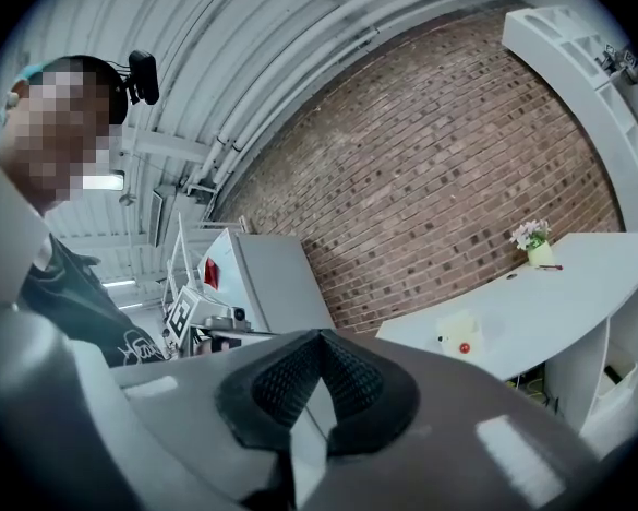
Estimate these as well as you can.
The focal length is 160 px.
Query: Find the distance between the pen holder near (x=457, y=335) and the camera.
Result: ~0.350 metres.
Query: Pixel (x=264, y=278) vs pixel (x=456, y=322): is the first one nearer the camera? Return a boolean.
Result: False
Query: Compute the depth of pixel (x=308, y=191) in camera coordinates.
Result: ~1.168 metres.
Query: How far off is pixel (x=199, y=310) from the pen holder near (x=457, y=335)?
Result: ~0.583 metres.
Query: Estimate how far from the lens pixel (x=386, y=312) is.
Result: ~0.936 metres.
Query: Pick the farther one: pixel (x=199, y=310) or pixel (x=395, y=224).
Result: Pixel (x=395, y=224).
